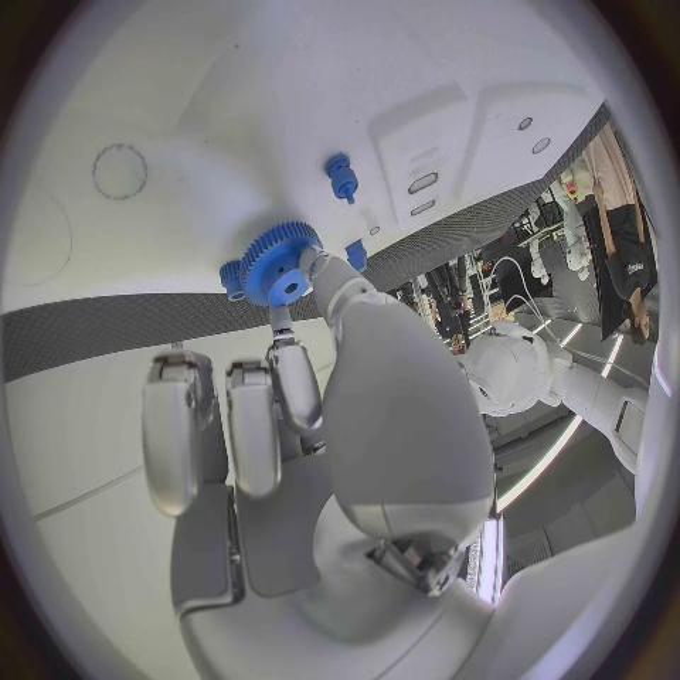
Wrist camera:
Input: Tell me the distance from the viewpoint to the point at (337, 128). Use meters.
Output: It's about 0.068 meters away.
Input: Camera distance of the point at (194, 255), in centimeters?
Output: Close to 10.4 centimeters.
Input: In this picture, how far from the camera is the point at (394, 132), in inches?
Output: Estimated at 2.9 inches.
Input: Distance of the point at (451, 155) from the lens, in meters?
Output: It's 0.092 meters away.
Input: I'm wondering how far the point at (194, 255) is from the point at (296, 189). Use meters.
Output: Somewhere around 0.076 meters.
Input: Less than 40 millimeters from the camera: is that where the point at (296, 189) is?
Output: nope
